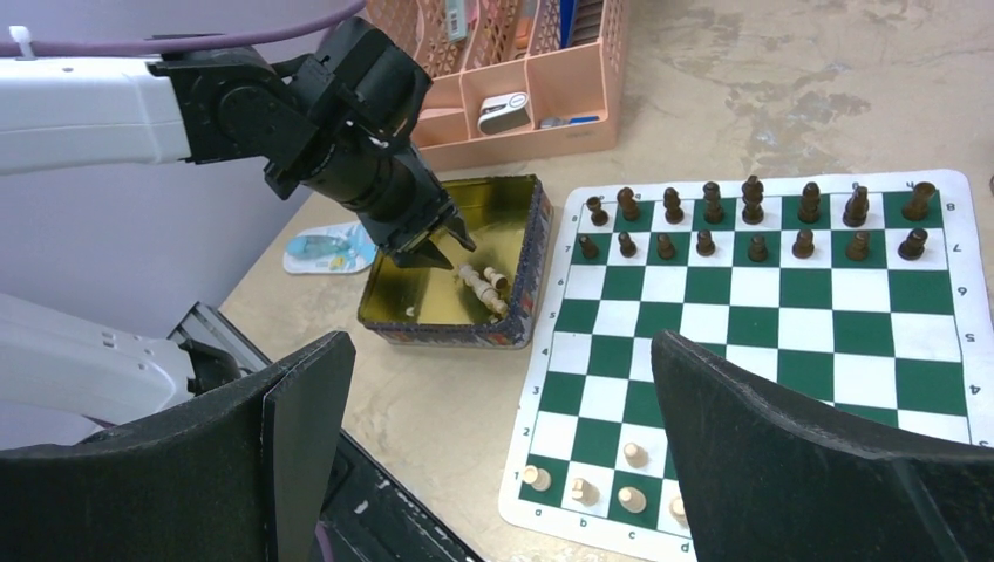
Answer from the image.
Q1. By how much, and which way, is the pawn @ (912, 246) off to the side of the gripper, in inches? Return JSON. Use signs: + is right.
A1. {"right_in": 12.0}

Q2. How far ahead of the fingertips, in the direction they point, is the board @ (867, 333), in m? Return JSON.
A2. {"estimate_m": 0.125}

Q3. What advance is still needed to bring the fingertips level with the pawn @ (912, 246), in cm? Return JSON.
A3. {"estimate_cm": 17.7}

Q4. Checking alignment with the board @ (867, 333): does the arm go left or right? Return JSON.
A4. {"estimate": "right"}

